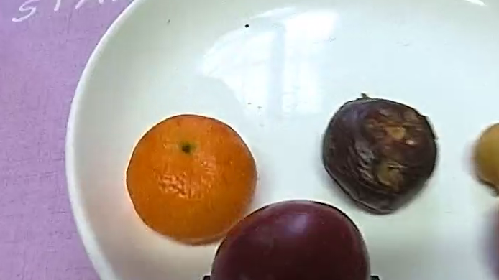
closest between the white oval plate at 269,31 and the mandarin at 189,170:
mandarin
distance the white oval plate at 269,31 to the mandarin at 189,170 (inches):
4.5
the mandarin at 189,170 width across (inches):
1.7
